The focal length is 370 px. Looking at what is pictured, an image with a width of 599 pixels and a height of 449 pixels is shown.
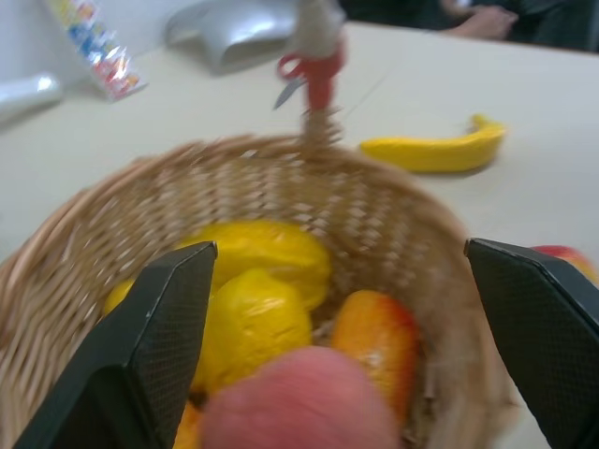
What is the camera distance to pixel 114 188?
8.59 inches

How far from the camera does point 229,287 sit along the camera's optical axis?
0.683ft

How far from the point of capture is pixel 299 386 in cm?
13.5

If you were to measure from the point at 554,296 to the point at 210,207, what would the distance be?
22.7 centimetres

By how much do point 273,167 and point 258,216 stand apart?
0.124 feet

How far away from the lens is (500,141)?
37.2cm

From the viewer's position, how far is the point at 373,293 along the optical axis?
0.212 meters

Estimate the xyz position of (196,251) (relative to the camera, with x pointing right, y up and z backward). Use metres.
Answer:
(-0.026, -0.006, -0.092)

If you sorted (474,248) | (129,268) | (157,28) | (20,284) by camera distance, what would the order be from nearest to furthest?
(474,248), (20,284), (129,268), (157,28)

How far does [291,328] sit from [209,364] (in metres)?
0.046

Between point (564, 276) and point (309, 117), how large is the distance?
17.9cm

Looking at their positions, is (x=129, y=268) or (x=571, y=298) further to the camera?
(x=129, y=268)

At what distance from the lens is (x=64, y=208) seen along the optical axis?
0.194m

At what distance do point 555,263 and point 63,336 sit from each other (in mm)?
213

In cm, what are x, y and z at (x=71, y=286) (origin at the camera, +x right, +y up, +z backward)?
(-12.3, -3.3, -19.6)

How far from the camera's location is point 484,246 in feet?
0.313

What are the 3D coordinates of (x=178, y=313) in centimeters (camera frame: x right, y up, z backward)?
(-2.4, -1.8, -7.4)

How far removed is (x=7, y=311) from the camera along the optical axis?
15.5cm

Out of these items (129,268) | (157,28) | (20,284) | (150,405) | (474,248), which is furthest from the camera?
(157,28)

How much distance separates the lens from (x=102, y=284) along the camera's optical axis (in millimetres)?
214

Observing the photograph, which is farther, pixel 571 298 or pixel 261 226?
pixel 261 226

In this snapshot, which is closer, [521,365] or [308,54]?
[521,365]

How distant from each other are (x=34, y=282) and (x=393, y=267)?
19.2 centimetres
